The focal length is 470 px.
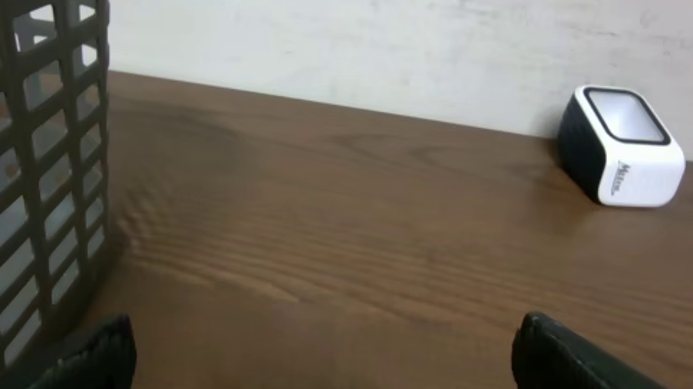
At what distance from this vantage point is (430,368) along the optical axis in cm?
29.4

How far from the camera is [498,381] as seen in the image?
29.3 centimetres

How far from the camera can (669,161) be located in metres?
0.461

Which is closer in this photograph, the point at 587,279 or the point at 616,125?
the point at 587,279

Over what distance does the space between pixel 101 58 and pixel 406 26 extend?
1.331ft

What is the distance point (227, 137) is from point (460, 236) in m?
0.262

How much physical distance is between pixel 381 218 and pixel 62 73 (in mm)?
281

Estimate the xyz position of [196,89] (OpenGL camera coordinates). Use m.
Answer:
(-0.194, 0.135, -0.587)

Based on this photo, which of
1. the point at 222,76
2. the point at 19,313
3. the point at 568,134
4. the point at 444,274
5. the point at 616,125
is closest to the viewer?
the point at 19,313

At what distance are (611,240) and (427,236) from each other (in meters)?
0.174

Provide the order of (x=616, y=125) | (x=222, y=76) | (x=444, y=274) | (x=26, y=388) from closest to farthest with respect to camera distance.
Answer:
(x=26, y=388)
(x=444, y=274)
(x=616, y=125)
(x=222, y=76)

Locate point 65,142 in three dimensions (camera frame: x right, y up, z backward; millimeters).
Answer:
(-129, 24, -206)

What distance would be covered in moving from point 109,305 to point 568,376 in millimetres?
288

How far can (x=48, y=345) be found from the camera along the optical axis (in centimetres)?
24.1

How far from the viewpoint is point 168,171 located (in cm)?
42.8

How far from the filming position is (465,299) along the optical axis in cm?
34.7

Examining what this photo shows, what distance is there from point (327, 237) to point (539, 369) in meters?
0.299

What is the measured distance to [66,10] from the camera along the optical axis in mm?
180

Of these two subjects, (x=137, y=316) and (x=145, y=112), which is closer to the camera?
(x=137, y=316)

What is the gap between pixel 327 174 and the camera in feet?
1.511

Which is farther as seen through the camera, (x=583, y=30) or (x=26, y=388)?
(x=583, y=30)

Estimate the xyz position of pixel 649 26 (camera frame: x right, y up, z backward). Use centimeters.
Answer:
(33.9, 18.9, -53.0)

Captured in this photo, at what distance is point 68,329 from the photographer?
0.875 feet
